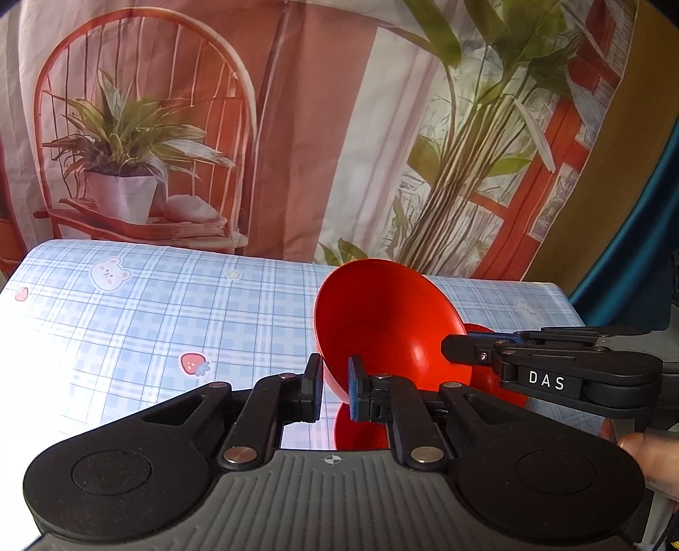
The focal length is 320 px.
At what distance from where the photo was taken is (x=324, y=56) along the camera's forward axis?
0.286 m

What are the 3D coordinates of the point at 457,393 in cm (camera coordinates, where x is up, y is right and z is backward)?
(-3.3, 3.7, -8.7)

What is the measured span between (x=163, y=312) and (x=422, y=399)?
285 millimetres

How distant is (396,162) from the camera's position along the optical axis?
1.278ft

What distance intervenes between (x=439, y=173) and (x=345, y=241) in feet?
0.573

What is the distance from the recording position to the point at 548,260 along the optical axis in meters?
0.491

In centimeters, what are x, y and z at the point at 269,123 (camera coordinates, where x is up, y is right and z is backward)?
(19.6, -8.0, -34.2)

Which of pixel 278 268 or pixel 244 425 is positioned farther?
pixel 278 268

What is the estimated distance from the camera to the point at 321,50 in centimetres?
28.0

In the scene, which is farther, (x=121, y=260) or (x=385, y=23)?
(x=121, y=260)

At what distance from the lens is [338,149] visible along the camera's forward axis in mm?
376

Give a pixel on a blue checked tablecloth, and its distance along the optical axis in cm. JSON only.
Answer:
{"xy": [170, 305], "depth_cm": 29.8}

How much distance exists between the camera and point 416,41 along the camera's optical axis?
0.271 metres

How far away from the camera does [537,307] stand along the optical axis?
1.432 feet

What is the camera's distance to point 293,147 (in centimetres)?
37.1

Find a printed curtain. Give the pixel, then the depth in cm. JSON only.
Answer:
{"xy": [297, 127], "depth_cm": 35.0}

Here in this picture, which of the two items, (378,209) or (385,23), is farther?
(378,209)

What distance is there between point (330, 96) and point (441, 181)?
19.0 centimetres

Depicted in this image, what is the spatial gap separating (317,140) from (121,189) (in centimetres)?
29.7
